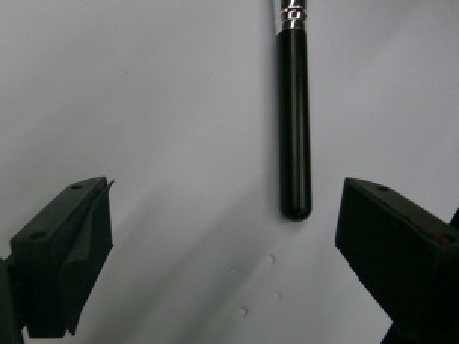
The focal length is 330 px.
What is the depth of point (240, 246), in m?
0.13
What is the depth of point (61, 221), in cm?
6.8
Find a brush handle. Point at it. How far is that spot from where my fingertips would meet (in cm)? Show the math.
Where the fingertips would meet: at (221, 203), depth ≈ 11.4 cm
Brush handle: at (293, 113), depth ≈ 12.5 cm
Ahead = object depth - fingertip depth = 12.5 - 11.4 = 1.1 cm
Right of the fingertips ≈ 2.9 cm
Down from the fingertips ≈ -3.3 cm
Straight-line distance = √(ahead² + right² + down²) = √(1.1² + 2.9² + (-3.3)²) = 4.5 cm
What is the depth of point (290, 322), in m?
0.13
